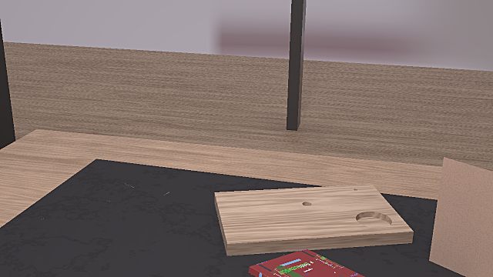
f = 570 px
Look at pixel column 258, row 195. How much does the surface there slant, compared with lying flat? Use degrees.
0
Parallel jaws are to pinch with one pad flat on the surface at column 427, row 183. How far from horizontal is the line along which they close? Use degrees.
90
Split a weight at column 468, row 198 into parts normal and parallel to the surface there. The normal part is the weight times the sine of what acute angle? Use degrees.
0
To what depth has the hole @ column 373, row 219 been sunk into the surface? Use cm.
0.7
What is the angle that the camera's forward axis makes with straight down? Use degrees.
70
